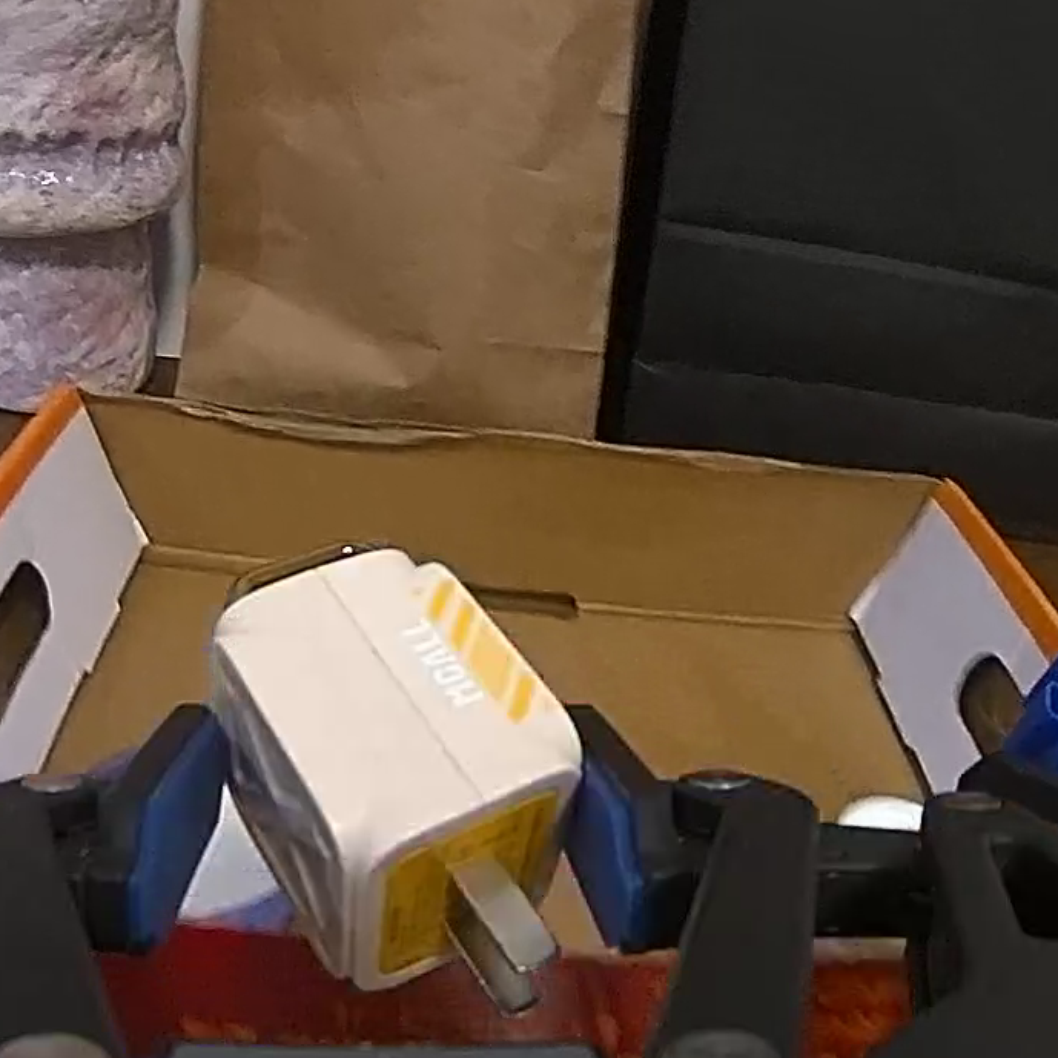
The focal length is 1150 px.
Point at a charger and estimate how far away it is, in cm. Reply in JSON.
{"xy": [409, 770], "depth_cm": 12.3}
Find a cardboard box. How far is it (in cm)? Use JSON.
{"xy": [767, 618], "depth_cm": 42.3}
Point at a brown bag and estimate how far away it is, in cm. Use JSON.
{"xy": [416, 49], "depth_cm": 50.0}
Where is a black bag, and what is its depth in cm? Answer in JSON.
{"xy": [920, 49], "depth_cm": 43.3}
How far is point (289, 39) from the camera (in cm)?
51.4
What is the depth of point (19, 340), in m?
0.520
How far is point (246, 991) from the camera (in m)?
0.203
